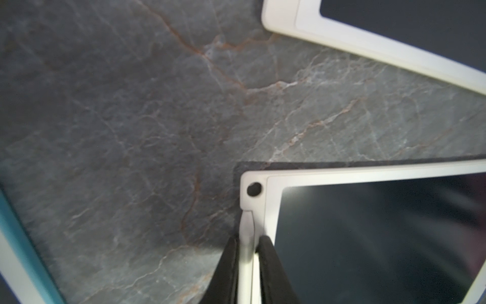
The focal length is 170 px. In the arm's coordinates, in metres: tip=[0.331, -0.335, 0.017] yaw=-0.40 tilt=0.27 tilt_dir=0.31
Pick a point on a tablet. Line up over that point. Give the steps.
Tablet: pixel (377, 234)
Where the gripper would land: (243, 246)
Error right in the image ≈ 0.085 m
Error up in the image ≈ -0.005 m (as if seen from straight overhead; perspective puts the point's pixel above the landing spot)
Image right, in the arm's axes = (cos(yaw), sin(yaw)) = (cos(-0.40), sin(-0.40)) = (0.921, -0.389)
Image up, in the arm's axes = (-sin(yaw), cos(yaw)) = (0.389, 0.921)
Move = error right * image right + error up * image up = 0.085 * (0.921, -0.389) + (-0.005) * (0.389, 0.921) = (0.076, -0.038) m
New position = tip + move = (0.331, -0.335) + (0.076, -0.038) = (0.407, -0.373) m
Distance to move = sqrt(0.076^2 + (-0.038)^2) = 0.085 m
Already lined up (within 0.02 m)? 0.085 >= 0.02, so no
